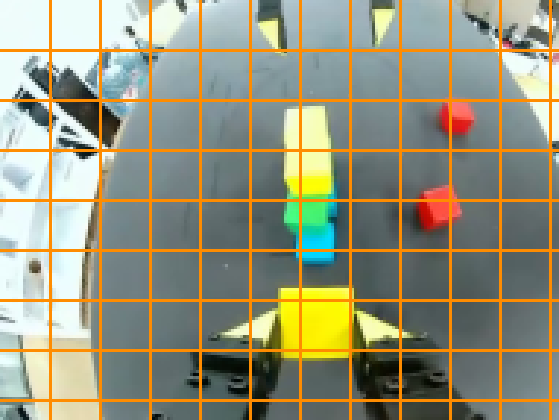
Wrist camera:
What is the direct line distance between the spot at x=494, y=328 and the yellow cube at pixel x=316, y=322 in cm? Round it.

21 cm.

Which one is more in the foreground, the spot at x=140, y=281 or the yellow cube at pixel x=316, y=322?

The yellow cube at pixel x=316, y=322.

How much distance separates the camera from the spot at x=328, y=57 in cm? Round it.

32 cm.

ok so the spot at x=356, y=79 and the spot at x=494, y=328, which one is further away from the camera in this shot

The spot at x=356, y=79.

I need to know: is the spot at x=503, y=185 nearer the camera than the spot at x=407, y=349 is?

No.

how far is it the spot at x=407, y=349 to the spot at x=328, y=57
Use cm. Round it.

38 cm.

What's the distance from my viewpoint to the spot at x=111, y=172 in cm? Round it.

36 cm.

